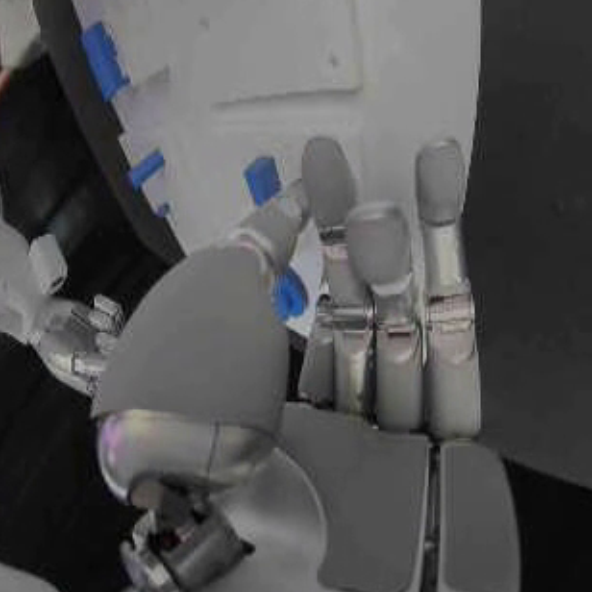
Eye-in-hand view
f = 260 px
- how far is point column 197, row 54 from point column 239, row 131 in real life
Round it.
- 2 inches.
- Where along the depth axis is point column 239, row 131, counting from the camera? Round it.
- 6 inches.
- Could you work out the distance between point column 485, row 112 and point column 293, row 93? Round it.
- 4 inches.
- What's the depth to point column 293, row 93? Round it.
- 5 inches.
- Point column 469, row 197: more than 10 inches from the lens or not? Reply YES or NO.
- NO.
